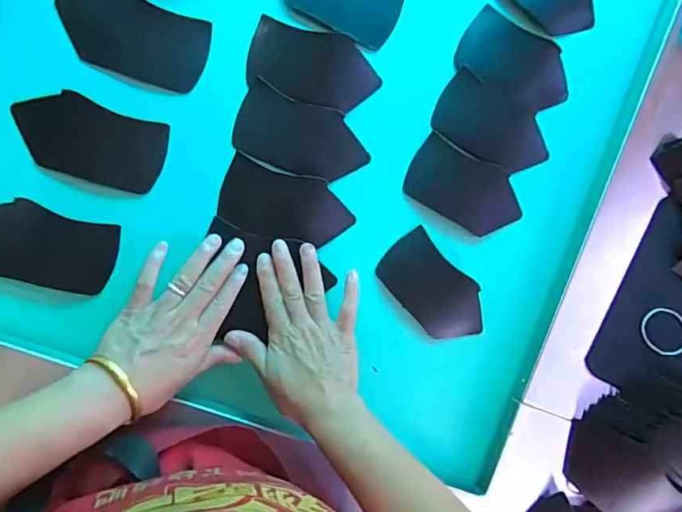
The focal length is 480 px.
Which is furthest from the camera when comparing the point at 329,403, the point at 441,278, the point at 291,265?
the point at 441,278

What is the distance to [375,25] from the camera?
481 mm

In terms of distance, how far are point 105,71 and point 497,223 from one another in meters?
0.41

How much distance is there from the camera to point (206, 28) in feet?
1.49

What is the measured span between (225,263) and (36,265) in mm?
178

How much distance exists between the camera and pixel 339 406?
0.41 metres

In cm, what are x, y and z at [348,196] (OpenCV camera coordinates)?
(0.7, -6.1, 48.2)

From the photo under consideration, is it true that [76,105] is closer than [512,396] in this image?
Yes

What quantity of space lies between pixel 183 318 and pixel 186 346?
26mm

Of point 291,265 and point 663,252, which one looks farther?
point 663,252

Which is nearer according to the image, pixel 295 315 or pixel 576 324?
pixel 295 315

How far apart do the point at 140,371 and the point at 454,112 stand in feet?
1.24

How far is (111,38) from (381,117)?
0.862 ft

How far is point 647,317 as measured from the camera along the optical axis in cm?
50.9

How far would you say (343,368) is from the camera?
0.44m

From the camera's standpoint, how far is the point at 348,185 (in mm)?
482

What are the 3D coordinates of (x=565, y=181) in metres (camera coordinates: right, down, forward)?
(0.243, -0.081, 0.513)

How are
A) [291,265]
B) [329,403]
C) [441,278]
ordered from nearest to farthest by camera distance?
[329,403]
[291,265]
[441,278]

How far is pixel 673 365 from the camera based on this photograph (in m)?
0.51

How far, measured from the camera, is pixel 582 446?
508mm

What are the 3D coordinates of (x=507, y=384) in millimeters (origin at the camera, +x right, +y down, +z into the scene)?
(180, 139, 512)

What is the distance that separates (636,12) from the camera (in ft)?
1.74

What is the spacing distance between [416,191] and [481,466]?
298 millimetres
